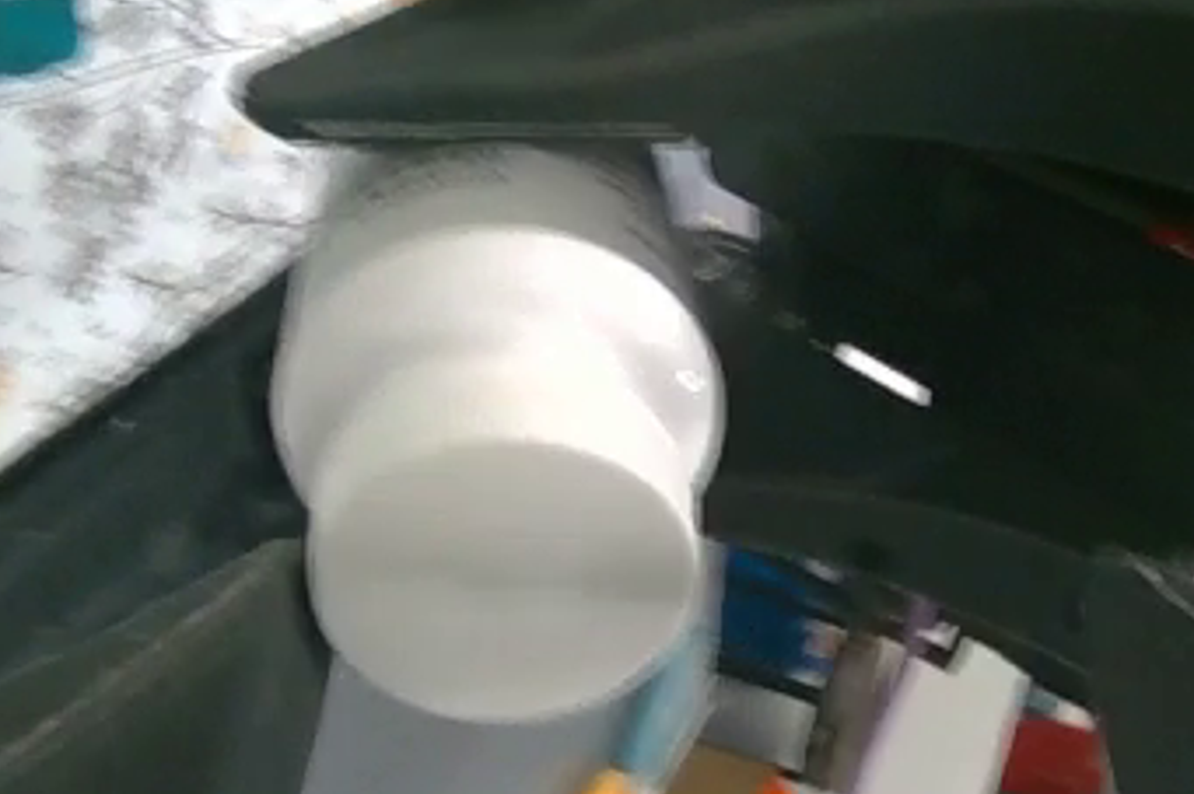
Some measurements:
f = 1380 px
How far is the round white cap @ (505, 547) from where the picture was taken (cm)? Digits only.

13.5

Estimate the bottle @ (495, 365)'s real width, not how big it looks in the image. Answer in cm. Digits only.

4.9

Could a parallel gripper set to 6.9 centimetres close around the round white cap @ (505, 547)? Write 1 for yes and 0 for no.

1

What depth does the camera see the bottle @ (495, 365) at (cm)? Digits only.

13.5

